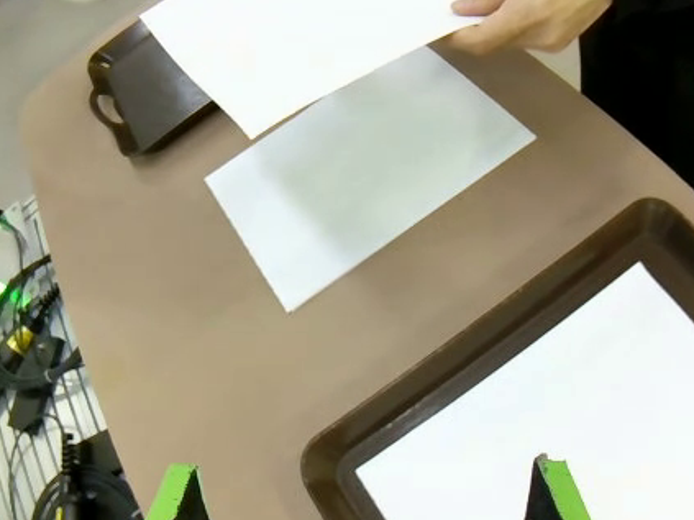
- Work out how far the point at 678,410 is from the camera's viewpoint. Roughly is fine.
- 0.41 m.
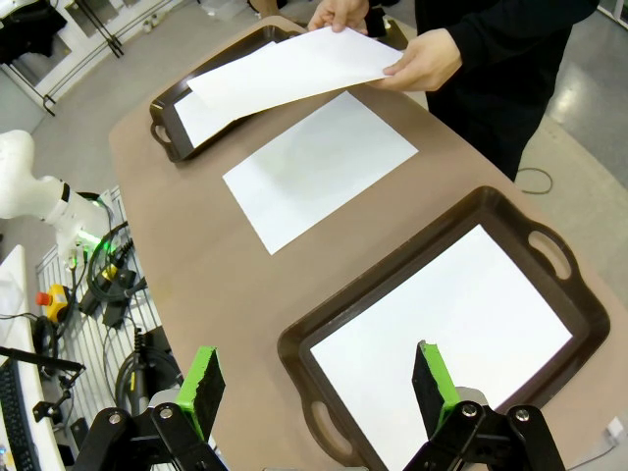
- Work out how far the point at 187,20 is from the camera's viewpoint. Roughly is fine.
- 2.83 m.
